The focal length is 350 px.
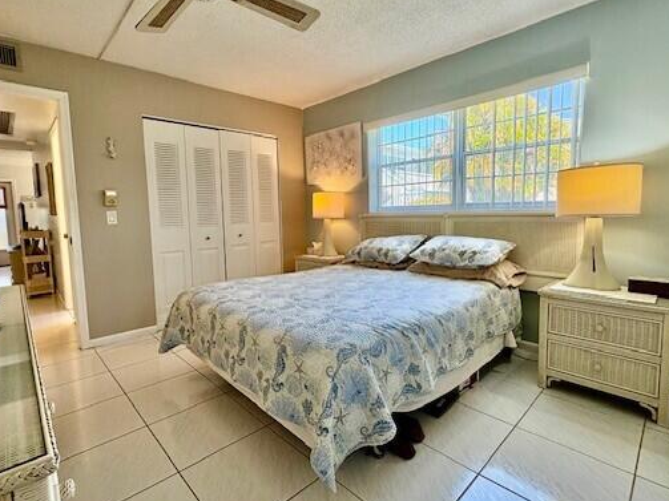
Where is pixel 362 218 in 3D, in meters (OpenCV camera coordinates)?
(0.29, -0.35, 3.79)

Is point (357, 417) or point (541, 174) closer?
point (357, 417)

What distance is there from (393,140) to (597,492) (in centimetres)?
299

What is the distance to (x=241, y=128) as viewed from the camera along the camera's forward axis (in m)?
3.88

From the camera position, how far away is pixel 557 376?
2.21 metres

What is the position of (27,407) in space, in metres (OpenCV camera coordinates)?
(-0.59, 0.30, 0.67)

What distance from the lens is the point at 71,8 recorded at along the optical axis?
2199 millimetres

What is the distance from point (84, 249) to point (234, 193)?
1523 mm

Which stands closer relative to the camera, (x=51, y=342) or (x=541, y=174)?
(x=541, y=174)

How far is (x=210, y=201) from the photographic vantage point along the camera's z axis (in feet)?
12.1

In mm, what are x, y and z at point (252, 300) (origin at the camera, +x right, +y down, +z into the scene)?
(-481, 289, 2019)

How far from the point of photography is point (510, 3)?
2299 millimetres

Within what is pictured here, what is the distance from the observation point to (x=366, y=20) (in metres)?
2.45

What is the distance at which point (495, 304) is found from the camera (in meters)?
2.29

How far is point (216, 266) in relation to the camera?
3.79 m

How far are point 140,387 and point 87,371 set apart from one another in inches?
23.2

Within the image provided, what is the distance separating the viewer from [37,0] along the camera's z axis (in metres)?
2.10

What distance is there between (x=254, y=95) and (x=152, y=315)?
260cm

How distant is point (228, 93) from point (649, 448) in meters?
4.25

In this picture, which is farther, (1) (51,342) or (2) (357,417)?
(1) (51,342)

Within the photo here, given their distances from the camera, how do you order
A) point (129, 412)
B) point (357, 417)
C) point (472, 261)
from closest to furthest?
1. point (357, 417)
2. point (129, 412)
3. point (472, 261)

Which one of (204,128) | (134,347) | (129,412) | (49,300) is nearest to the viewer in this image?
(129,412)

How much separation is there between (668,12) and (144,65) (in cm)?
381
